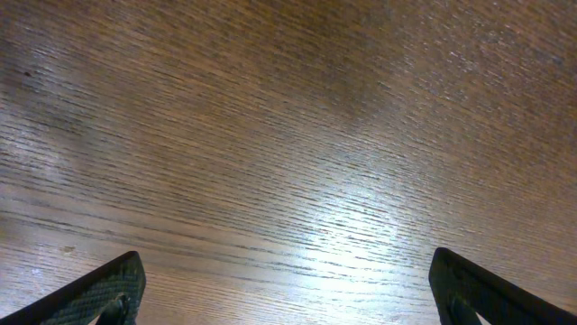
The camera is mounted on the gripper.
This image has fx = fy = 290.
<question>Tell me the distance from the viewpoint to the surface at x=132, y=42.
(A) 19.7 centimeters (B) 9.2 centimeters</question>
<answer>B</answer>
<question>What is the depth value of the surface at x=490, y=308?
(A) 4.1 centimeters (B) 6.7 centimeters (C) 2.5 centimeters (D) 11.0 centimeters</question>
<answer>B</answer>
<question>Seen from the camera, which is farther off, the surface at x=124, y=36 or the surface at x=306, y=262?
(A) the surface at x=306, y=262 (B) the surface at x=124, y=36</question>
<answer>A</answer>
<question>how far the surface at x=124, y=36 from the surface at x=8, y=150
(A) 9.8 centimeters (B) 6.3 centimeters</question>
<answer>B</answer>
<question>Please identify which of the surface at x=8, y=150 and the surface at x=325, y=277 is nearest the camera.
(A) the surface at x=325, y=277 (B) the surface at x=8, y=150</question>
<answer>B</answer>
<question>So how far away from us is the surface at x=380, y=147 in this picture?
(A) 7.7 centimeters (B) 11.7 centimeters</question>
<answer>B</answer>
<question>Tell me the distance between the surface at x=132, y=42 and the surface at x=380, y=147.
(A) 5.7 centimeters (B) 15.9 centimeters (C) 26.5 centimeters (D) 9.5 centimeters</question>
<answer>D</answer>
